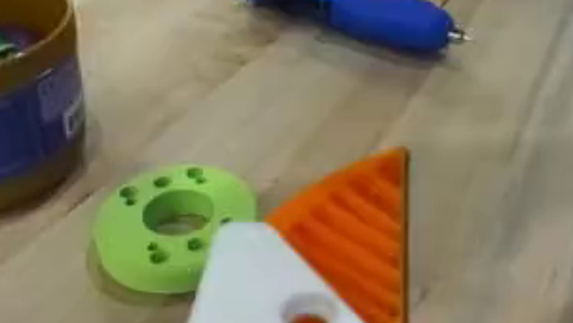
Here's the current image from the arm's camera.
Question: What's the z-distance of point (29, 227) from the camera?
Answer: 42.1 cm

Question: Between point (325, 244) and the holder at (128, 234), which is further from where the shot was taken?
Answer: the holder at (128, 234)

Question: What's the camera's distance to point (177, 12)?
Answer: 64.1 cm

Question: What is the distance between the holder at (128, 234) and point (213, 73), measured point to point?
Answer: 20.6 cm

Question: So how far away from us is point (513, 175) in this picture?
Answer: 44.8 cm

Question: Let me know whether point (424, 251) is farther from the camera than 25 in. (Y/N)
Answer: N

